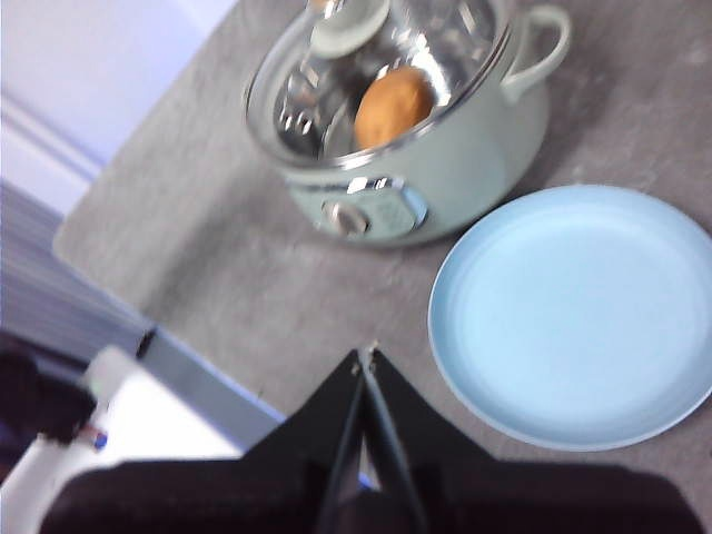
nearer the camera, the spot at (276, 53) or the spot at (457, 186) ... spot at (457, 186)
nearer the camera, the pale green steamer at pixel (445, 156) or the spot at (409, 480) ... spot at (409, 480)
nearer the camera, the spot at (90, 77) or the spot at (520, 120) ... spot at (520, 120)
